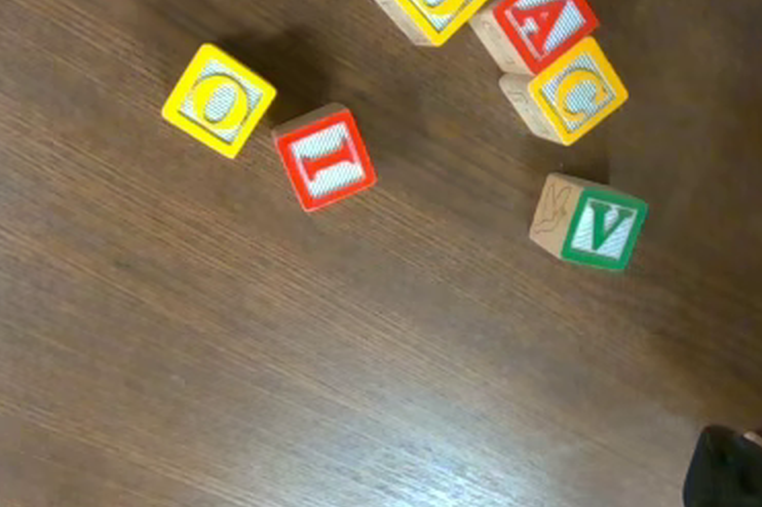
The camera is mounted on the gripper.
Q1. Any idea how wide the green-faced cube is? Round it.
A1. Approximately 0.04 m

